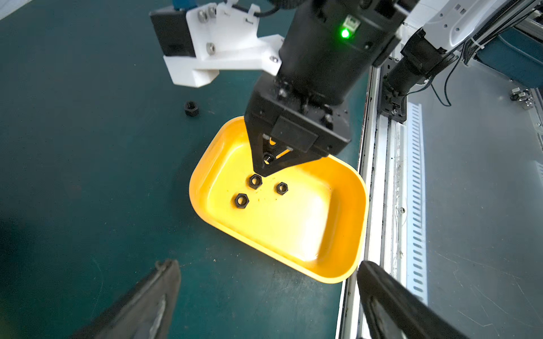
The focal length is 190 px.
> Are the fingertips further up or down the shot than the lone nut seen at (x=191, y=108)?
down
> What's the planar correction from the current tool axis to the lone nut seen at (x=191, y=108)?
left by 14 cm and up by 1 cm
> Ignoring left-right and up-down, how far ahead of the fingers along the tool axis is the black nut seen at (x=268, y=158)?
11 cm
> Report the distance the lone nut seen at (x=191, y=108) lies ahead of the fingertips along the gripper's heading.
29 cm
